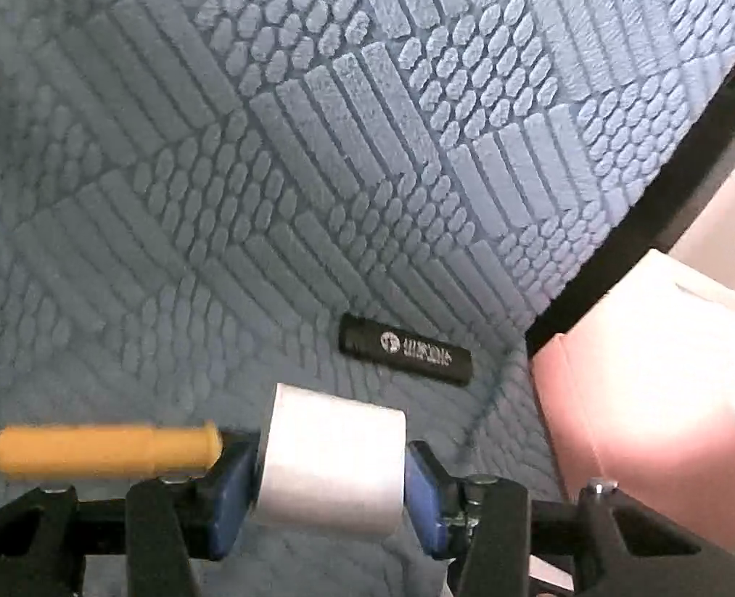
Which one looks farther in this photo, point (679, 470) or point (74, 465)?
point (679, 470)

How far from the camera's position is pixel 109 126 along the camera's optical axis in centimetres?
17.9

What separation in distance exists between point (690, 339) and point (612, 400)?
0.057 metres

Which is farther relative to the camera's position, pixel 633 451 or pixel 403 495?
pixel 633 451

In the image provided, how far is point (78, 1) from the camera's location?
0.473ft

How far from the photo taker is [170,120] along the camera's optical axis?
186mm

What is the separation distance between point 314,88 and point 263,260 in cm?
8.1

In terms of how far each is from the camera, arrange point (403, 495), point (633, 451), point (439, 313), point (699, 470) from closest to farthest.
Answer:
point (403, 495) < point (699, 470) < point (633, 451) < point (439, 313)

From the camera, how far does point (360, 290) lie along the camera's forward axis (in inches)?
10.47

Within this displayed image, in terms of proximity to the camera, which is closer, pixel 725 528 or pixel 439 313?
pixel 725 528

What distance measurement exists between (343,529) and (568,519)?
0.060 meters

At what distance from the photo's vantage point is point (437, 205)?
0.244 m

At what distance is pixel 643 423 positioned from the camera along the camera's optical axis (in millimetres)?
243

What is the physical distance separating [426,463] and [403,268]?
5.79 inches

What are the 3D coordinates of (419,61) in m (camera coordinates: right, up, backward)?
(0.021, 0.091, -0.194)

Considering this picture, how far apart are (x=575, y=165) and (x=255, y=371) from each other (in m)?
0.174

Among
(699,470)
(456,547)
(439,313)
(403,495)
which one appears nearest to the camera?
(456,547)

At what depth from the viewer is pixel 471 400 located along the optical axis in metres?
0.284

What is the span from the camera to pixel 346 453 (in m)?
0.135

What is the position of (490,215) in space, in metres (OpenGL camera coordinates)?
(0.058, 0.039, -0.249)

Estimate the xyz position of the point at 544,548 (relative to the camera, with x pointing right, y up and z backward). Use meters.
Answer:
(0.034, -0.047, -0.091)

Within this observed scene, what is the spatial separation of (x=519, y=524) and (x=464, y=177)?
0.579 feet

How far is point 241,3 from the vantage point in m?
0.164
